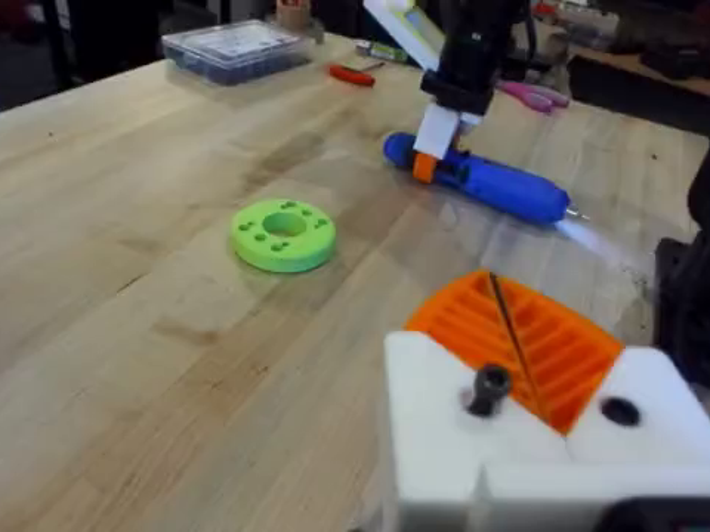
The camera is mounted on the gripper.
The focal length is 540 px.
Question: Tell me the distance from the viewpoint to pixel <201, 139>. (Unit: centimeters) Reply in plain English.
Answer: Pixel <201, 139> has a depth from the camera of 61.5 cm.

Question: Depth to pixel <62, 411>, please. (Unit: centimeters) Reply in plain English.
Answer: Pixel <62, 411> lies at roughly 31.8 cm from the camera.

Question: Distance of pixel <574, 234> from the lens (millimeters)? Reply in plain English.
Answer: The distance between the lens and pixel <574, 234> is 554 mm.

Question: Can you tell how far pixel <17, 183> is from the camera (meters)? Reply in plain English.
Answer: Relative to the camera, pixel <17, 183> sits at a depth of 0.499 m.

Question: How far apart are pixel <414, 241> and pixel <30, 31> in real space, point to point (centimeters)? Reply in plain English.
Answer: The direct distance between pixel <414, 241> and pixel <30, 31> works out to 359.4 cm.

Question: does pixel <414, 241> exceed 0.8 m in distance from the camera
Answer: nope

